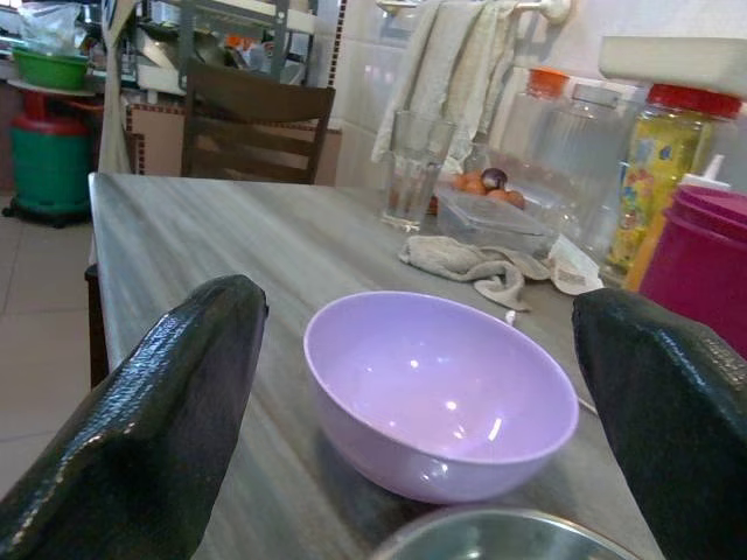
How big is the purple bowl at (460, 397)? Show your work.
True span ≈ 12.7 cm
Edges: (315, 397), (577, 397)
Apparent span = 577 − 315 = 262 px
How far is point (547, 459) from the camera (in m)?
0.19
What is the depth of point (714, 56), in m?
0.52
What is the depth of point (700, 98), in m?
0.55
